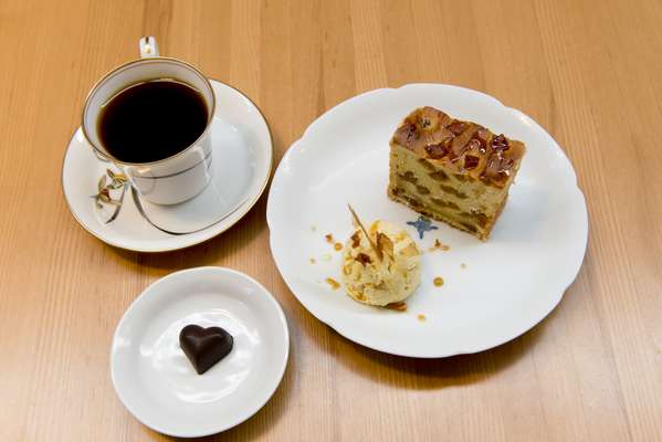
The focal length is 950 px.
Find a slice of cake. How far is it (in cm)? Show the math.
Location: (452, 169)
Endpoints: (391, 138), (506, 197)
Apparent span = sqrt((506 - 391)^2 + (197 - 138)^2) = 129 px
True span: about 8.3 cm
Distance = focal length * true span / apparent span = 950 * 8.3 / 129 = 61.1 cm
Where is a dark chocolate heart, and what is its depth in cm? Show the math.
Location: (205, 345)
Endpoints: (179, 343), (231, 348)
Apparent span = sqrt((231 - 179)^2 + (348 - 343)^2) = 52 px
True span: about 3.2 cm
Distance = focal length * true span / apparent span = 950 * 3.2 / 52 = 58.5 cm
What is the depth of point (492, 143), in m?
0.61
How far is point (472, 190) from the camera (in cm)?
61.2
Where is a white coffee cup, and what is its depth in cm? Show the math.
Location: (168, 169)
Endpoints: (142, 39), (181, 200)
Apparent span = sqrt((181 - 142)^2 + (200 - 39)^2) = 166 px
True span: about 10.8 cm
Distance = focal length * true span / apparent span = 950 * 10.8 / 166 = 61.8 cm
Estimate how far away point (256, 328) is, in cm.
59.9
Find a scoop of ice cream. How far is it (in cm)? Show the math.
Location: (381, 271)
Endpoints: (364, 302), (398, 227)
Apparent span = sqrt((398 - 364)^2 + (302 - 227)^2) = 82 px
True span: about 5.2 cm
Distance = focal length * true span / apparent span = 950 * 5.2 / 82 = 60.2 cm
